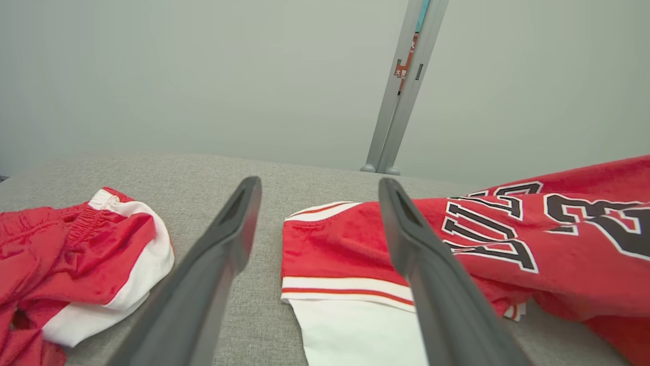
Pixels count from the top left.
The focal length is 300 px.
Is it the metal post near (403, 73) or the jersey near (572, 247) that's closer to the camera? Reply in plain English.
The jersey.
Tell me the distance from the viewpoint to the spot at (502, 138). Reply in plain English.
Depth: 75 centimetres.
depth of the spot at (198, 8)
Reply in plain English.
About 54 centimetres.
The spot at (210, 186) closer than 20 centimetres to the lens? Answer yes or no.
no
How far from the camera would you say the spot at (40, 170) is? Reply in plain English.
Somewhere near 32 centimetres.
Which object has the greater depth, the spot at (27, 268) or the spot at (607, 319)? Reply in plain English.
The spot at (607, 319) is the farther one.
